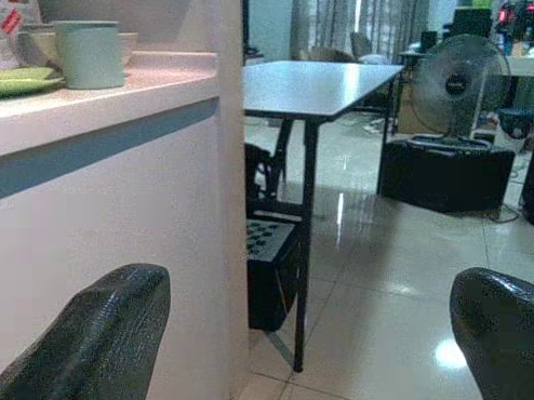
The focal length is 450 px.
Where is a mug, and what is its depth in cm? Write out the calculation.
Pixel: (89, 54)
Edges: (57, 57), (121, 50)
Size in the image = √((121 - 57)² + (57 - 50)²) = 64 px
Actual size ≈ 7.8 cm
Distance = focal length · actual size / size in the image = 450 · 7.8 / 64 = 54.8 cm
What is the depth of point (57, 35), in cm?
54.9
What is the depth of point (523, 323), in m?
0.077
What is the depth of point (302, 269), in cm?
105.3
